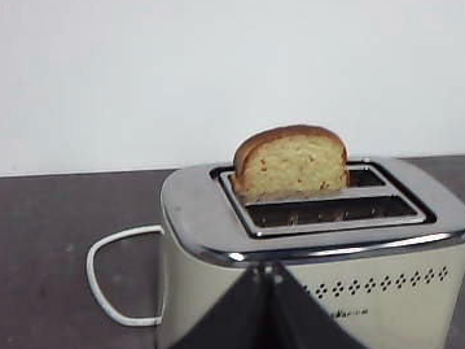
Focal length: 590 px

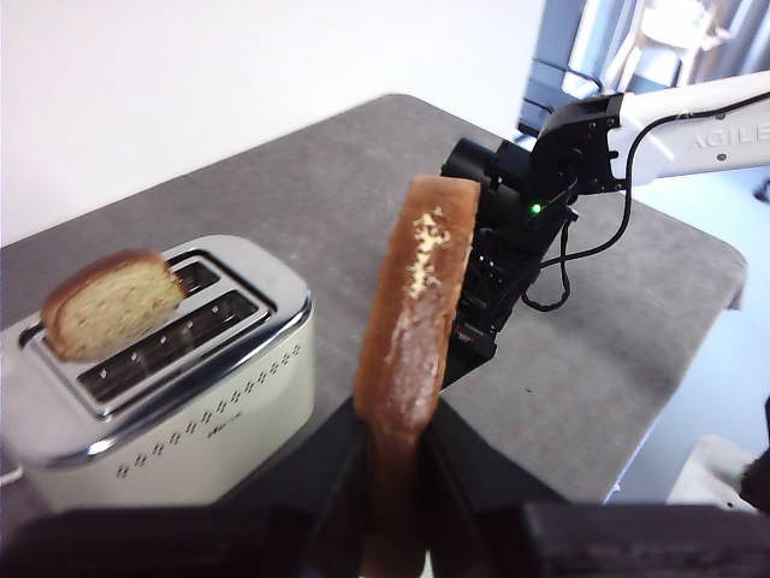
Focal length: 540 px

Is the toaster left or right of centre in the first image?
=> Right.
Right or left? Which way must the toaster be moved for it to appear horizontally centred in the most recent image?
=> Right.
